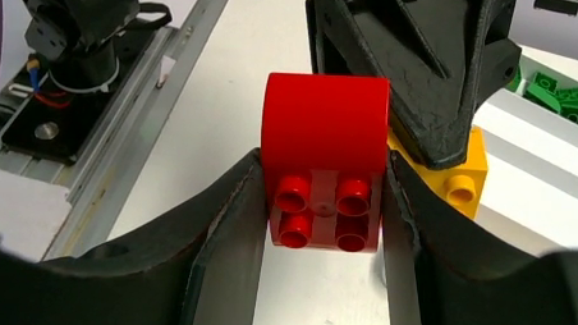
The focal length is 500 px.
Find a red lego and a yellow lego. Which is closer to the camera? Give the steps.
Red lego: at (325, 124), depth ≈ 12.4 cm
Yellow lego: at (458, 184), depth ≈ 15.5 cm
Depths: 12.4 < 15.5
Closer: red lego
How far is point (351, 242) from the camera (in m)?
0.143
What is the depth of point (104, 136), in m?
0.490
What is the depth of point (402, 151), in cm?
15.7
